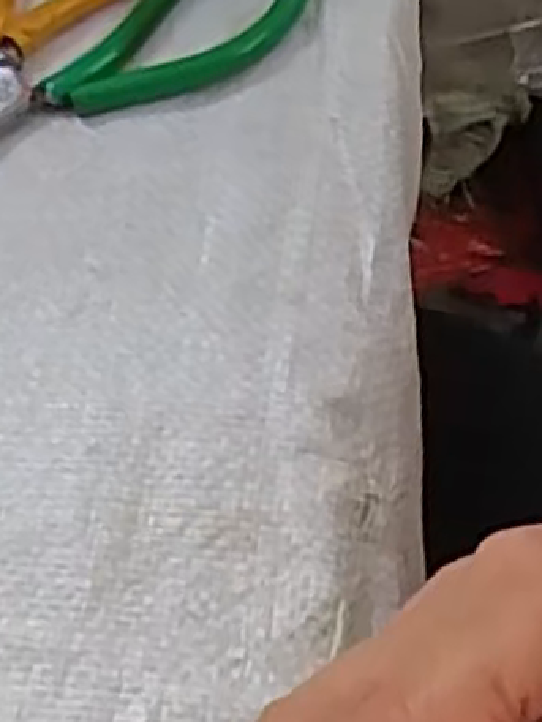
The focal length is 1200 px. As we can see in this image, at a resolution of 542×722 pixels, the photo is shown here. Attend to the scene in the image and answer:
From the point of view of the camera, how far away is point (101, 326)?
1.068ft

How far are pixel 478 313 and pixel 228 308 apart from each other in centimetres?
88.6

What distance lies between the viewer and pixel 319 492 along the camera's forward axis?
0.292 meters

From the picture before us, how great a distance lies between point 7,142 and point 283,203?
0.087 metres

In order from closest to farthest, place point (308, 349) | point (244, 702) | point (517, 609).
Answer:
1. point (517, 609)
2. point (244, 702)
3. point (308, 349)

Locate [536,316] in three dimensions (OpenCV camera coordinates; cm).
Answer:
(26.3, -4.4, 118.4)

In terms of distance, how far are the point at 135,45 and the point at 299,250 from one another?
102mm

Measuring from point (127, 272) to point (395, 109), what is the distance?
101 millimetres

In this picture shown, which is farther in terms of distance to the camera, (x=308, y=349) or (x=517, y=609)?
(x=308, y=349)

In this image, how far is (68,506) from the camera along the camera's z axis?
29.3cm

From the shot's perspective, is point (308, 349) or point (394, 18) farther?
point (394, 18)

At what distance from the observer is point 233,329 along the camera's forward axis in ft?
1.052

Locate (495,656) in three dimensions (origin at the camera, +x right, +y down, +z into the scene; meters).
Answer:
(0.034, 0.045, 0.181)

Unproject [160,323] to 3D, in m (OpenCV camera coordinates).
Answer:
(-0.030, -0.010, 0.324)

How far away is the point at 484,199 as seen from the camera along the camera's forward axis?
1198 millimetres

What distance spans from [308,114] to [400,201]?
41 millimetres

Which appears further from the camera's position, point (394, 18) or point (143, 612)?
point (394, 18)

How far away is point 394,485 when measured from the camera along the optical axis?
0.313 meters

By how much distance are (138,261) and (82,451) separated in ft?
0.206

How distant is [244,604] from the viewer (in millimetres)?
278

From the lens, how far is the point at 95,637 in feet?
0.902

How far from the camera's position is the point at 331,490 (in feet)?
0.957

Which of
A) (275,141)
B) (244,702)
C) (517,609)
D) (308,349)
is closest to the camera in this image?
(517,609)
